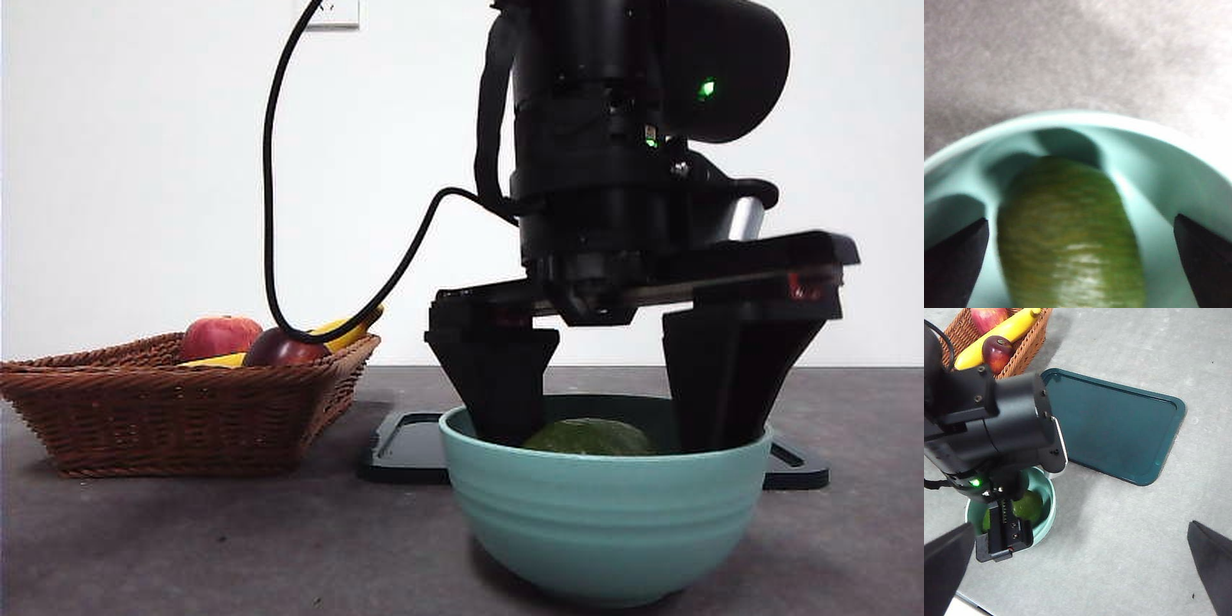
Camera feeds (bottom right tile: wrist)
A string stretched from the dark green tray at [1118, 429] to the spot at pixel [1048, 475] would measure 15 centimetres.
A string stretched from the bowl at [1045, 514] to the avocado at [1028, 505] would measure 3 centimetres.
A string stretched from the banana at [1003, 334] to the spot at pixel [1200, 607] would measure 53 centimetres.
A string stretched from the spot at pixel [1014, 493] to the spot at pixel [989, 346] would measure 32 centimetres.
A string stretched from the spot at pixel [1056, 346] to the spot at pixel [1082, 455] would measure 27 centimetres.
The camera is separated from the banana at [1003, 334] by 54 centimetres.
